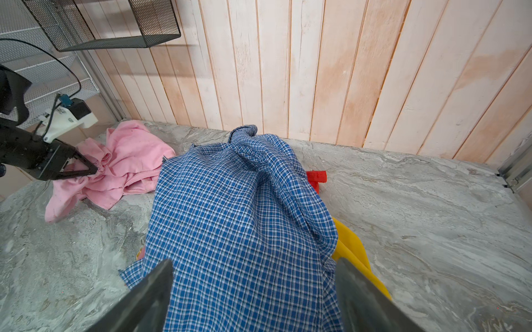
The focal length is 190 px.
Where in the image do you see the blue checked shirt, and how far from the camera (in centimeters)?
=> <244, 215>, 17.8 centimetres
